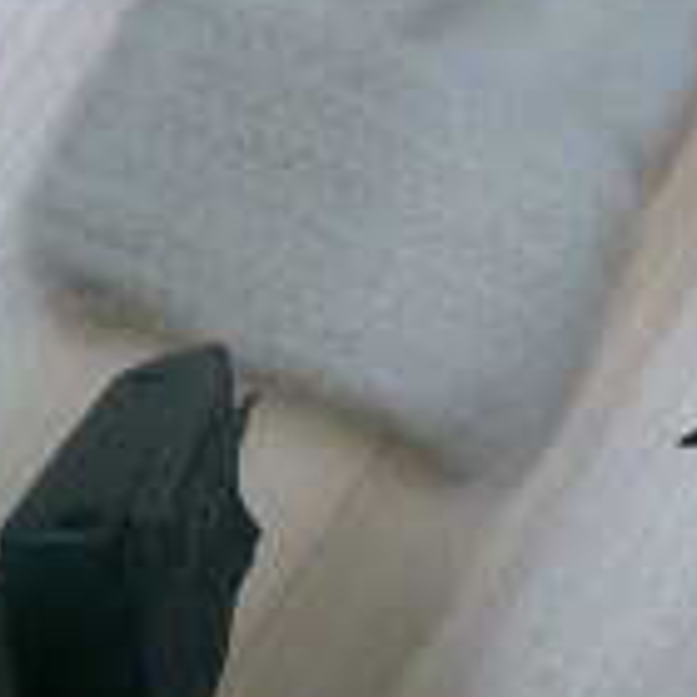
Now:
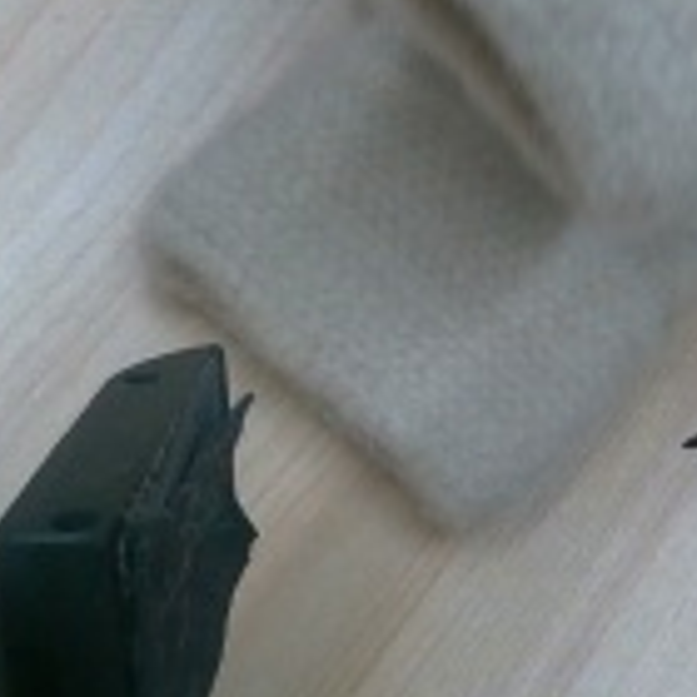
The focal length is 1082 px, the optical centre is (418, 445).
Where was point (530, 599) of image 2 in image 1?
[453, 526]
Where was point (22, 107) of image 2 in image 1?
out of view
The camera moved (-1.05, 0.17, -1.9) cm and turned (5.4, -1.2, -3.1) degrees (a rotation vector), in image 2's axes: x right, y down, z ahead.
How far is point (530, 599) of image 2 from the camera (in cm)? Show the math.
In image 1: (453, 526)
Lens distortion: small
Without the rotation = (453, 526) rotated by (-5.4, 1.2, 3.1) degrees = (469, 632)
Disparity in x = 469 − 530 = -61 px
Pixels from centre = 469 − 418 = 51 px
Depth = (focal length × move right − pixels from centre × move ahead) ÷ disparity = (1082 × (-1.05) − 51 × (-1.9)) ÷ (-61) = (-1136.1 − (-96.9)) ÷ (-61) = -1039.2 ÷ (-61) = 17.0 cm
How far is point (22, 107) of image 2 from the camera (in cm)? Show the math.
In image 1: out of view, so can't triangulate
Depth ≈ 18.0 cm
